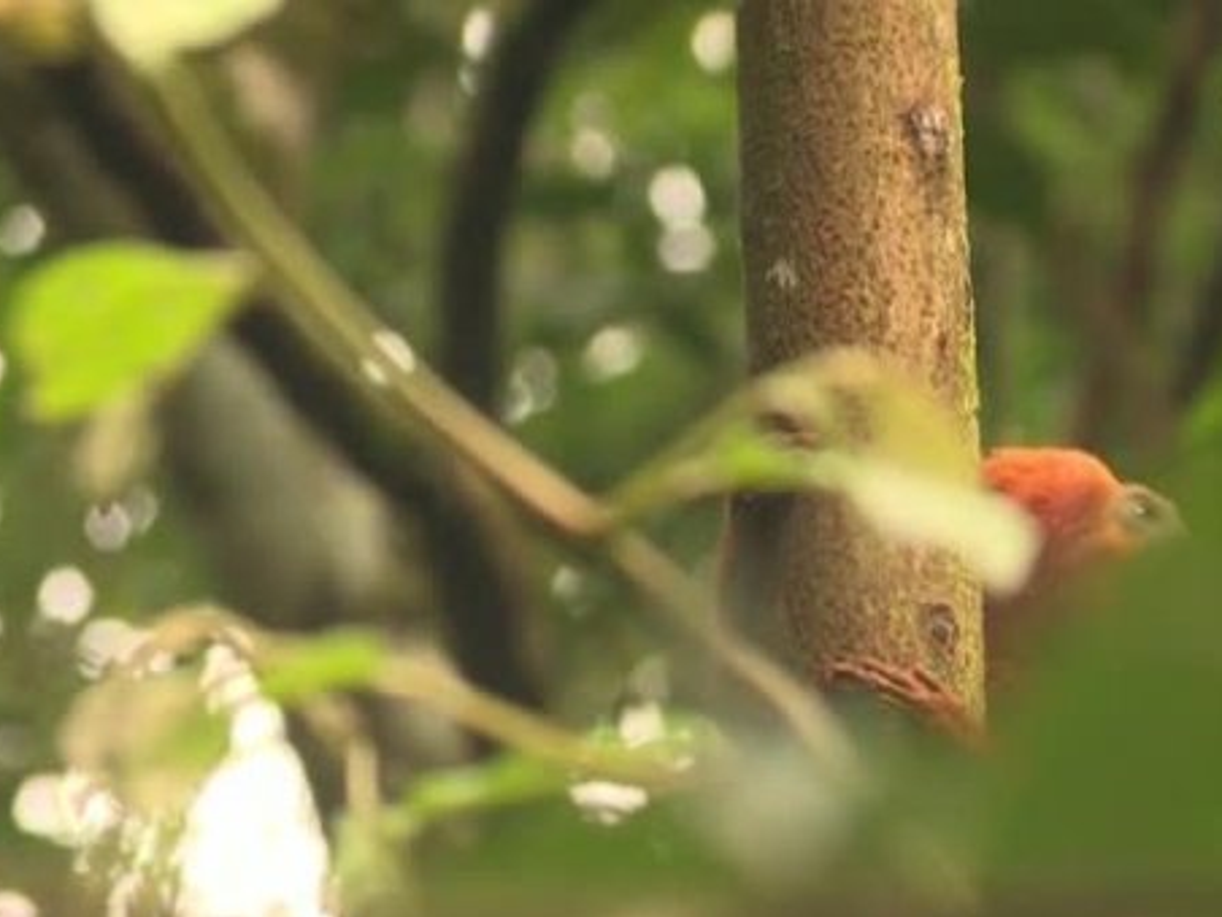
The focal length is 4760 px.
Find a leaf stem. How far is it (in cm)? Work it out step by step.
Location: (452, 415)
Edge pixels: (150, 90), (847, 772)
Size in the image = sqrt((847 - 150)^2 + (772 - 90)^2) = 975 px
Real size ≈ 21.9 cm
Depth = focal length * real size / size in the image = 4760 * 21.9 / 975 = 106.9 cm
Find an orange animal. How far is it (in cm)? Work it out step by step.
Location: (1066, 531)
Edge pixels: (988, 683), (1107, 466)
Size in the image = sqrt((1107 - 988)^2 + (683 - 466)^2) = 247 px
Real size ≈ 7.5 cm
Depth = focal length * real size / size in the image = 4760 * 7.5 / 247 = 144.5 cm
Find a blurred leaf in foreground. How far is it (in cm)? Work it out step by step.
Location: (117, 320)
Edge pixels: (20, 363), (247, 266)
Size in the image = sqrt((247 - 20)^2 + (363 - 266)^2) = 247 px
Real size ≈ 5.1 cm
Depth = focal length * real size / size in the image = 4760 * 5.1 / 247 = 98.3 cm
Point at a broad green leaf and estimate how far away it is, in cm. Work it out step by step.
Location: (847, 458)
Edge pixels: (701, 426), (1031, 523)
Size in the image = sqrt((1031 - 701)^2 + (523 - 426)^2) = 344 px
Real size ≈ 6.7 cm
Depth = focal length * real size / size in the image = 4760 * 6.7 / 344 = 92.7 cm
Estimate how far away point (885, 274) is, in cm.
115.3
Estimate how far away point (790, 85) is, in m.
1.19
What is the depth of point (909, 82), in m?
1.18
